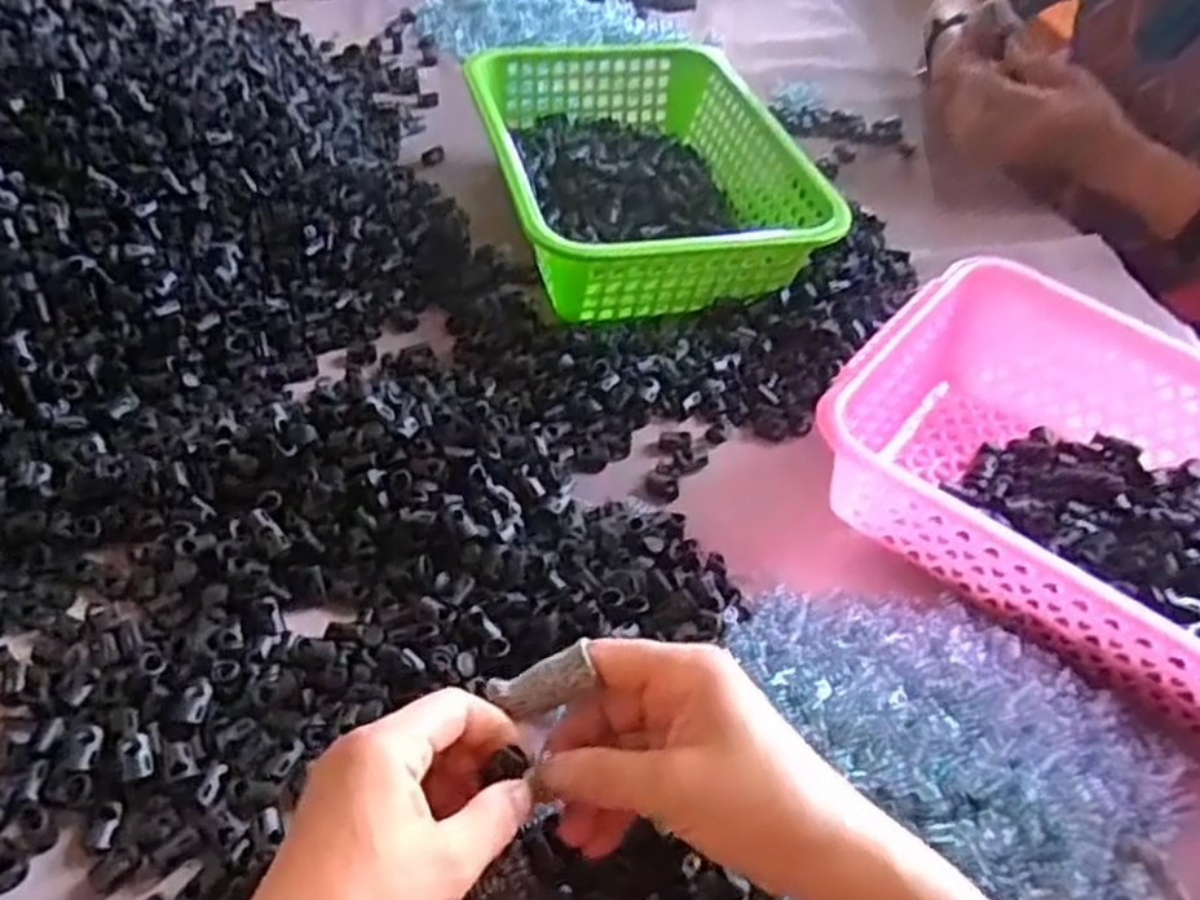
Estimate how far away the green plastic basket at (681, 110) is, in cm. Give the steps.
Endpoints: (508, 196), (844, 198)
Actual size ≈ 26.0 cm
Size in the image = √((844 - 508)² + (198 - 196)²) = 336 px
Focal length ≈ 920 px
Distance = focal length · actual size / size in the image = 920 · 26.0 / 336 = 71.2 cm
